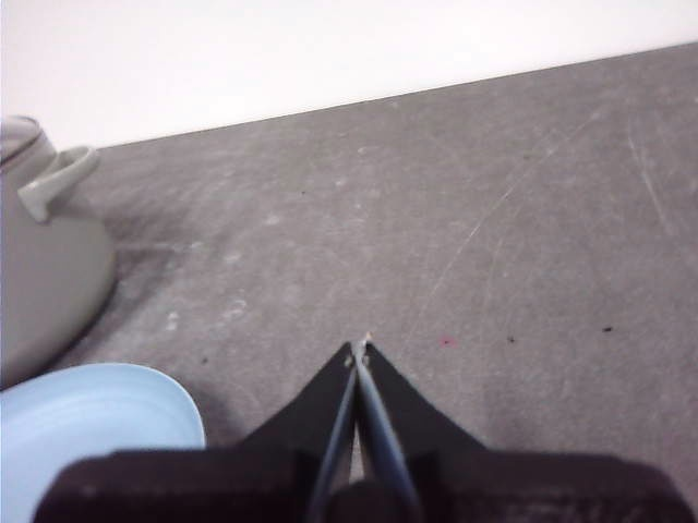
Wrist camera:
Q: Out of pixel x=506, y=244 and the plate located at x=88, y=437, which one is the farther away? Answer in a sentence.
A: I'd go with pixel x=506, y=244.
Q: What depth would a depth sensor at the camera report for pixel x=533, y=398, in centimetres? Tell me briefly.
A: About 24.8 cm.
Q: Estimate how far from the lens pixel x=656, y=391 is. (Unit: centimetres) Answer in a sentence.
A: It's 23.7 cm away.
Q: please estimate depth for pixel x=544, y=128
(Unit: centimetres) Tell me briefly.
A: Roughly 51.5 cm.
Q: Find which of pixel x=178, y=408 and the steamer located at x=44, y=274 lies farther from the camera. Tell me briefly.
A: The steamer located at x=44, y=274, by depth.
Q: Give me the range from the camera to pixel x=678, y=191. (Unit: centimetres) Answer in a sentence.
A: I'd say 37.0 cm.
Q: camera to pixel x=591, y=221 distance pls
(Unit: centimetres) Tell me briefly.
A: Estimated at 36.0 cm.
